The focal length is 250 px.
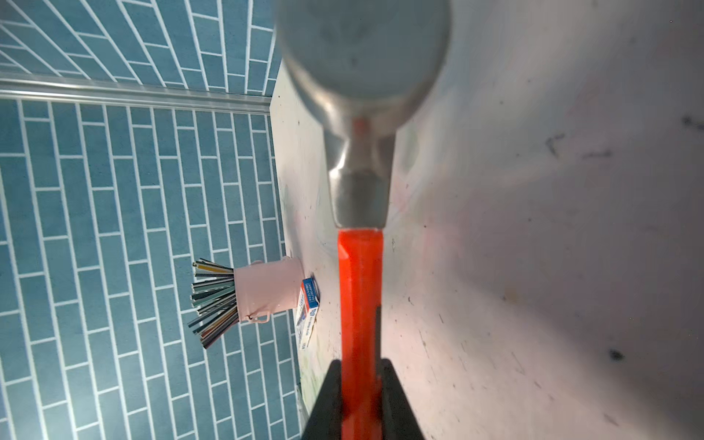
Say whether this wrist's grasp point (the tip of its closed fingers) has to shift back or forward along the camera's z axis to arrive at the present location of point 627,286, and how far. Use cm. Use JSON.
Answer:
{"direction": "back", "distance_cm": 2.5}

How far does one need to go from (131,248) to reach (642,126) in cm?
75.5

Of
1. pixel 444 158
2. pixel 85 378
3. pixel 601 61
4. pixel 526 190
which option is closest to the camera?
pixel 601 61

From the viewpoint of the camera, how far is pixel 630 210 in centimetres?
6.7

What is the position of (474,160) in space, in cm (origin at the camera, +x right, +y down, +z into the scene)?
(5.3, -2.8, 11.0)

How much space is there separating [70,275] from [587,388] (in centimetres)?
79.1

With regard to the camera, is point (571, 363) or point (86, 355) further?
point (86, 355)

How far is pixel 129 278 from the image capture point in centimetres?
54.8

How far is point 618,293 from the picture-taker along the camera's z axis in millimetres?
72

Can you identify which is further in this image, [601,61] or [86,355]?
[86,355]

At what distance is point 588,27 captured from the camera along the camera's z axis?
2.81 inches

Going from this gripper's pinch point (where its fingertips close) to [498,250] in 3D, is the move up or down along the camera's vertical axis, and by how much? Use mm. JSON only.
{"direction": "up", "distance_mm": 42}

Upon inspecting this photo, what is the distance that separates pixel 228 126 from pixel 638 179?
2.392 feet

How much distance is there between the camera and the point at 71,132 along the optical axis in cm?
51.1

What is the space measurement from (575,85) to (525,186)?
3.1 cm

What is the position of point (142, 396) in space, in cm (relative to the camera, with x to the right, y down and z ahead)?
(-48.3, 35.4, 55.8)

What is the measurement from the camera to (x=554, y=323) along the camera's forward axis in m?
0.088

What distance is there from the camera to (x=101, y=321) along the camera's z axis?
529 mm

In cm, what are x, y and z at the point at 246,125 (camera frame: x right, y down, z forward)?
(-28.6, -25.0, 64.8)

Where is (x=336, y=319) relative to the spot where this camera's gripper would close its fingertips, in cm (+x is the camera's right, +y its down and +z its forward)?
(-2.5, 5.8, 21.8)

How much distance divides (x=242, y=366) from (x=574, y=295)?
741 millimetres

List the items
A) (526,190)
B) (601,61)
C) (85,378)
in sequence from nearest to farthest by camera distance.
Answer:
(601,61) → (526,190) → (85,378)

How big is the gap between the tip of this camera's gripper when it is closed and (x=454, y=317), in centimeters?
6.4

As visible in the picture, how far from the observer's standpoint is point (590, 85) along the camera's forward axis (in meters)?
0.072

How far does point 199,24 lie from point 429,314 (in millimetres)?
511

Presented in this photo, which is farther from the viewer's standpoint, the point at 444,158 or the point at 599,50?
the point at 444,158

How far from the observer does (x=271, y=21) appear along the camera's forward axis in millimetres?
398
